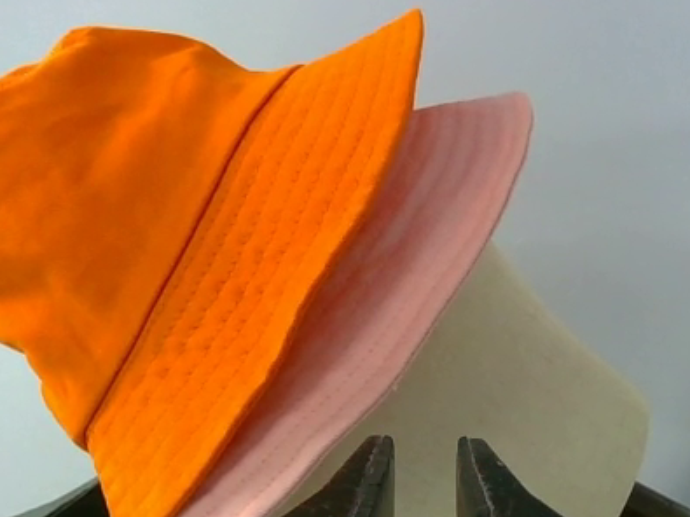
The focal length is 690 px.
Question: If a robot told to pick up whichever of the pink brim or the orange hat is on the right grabbed the wrong one, which did it grab?
Answer: The orange hat

Question: Which way should I push the orange hat to get it farther from the pink brim: left or right, from the camera's view?
Answer: Left

